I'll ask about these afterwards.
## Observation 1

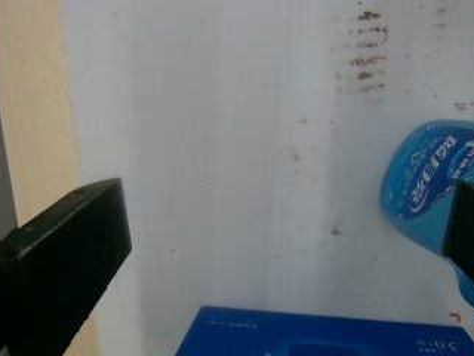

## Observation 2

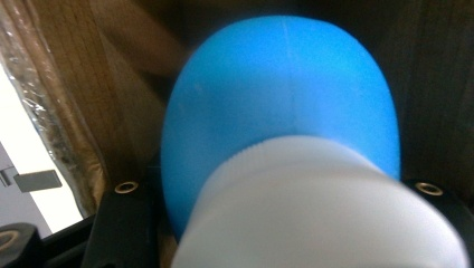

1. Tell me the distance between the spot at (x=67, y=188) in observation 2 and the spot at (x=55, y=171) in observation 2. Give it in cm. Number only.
2.3
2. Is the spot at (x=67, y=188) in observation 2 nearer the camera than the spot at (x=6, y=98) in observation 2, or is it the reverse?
spot at (x=6, y=98) in observation 2
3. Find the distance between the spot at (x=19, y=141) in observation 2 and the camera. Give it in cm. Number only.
24.0
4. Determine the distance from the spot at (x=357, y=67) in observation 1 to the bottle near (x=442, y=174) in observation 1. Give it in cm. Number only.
11.9
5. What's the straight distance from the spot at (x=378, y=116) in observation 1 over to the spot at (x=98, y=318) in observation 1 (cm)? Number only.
34.5
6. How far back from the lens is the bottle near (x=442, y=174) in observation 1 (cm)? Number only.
17.7
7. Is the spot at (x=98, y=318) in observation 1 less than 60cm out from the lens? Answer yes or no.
yes
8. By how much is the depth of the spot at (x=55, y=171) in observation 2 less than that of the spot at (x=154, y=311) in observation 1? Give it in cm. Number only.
8.1
